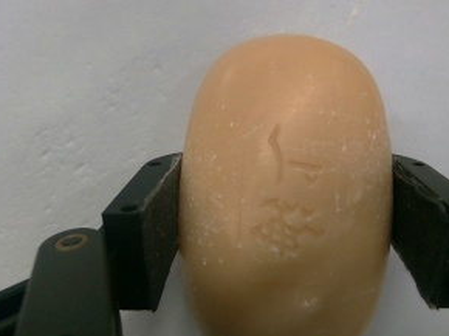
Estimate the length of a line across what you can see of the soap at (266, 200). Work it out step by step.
Actual size ≈ 5.3 cm
Edges: (180, 200), (390, 200)
Apparent size = 390 - 180 = 210 px
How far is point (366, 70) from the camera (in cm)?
9.4
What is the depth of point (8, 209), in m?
0.109
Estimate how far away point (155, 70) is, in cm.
11.4
